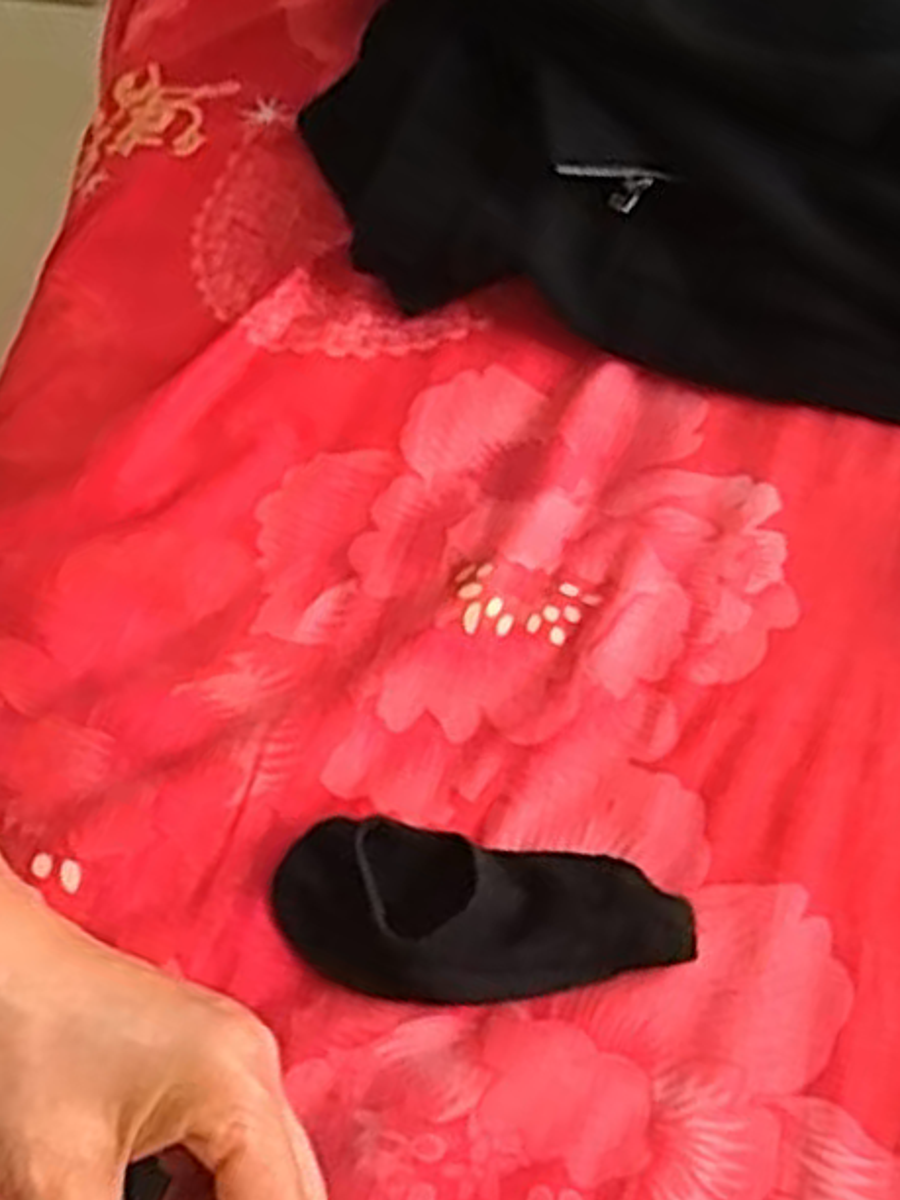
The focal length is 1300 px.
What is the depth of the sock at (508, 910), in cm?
50.7
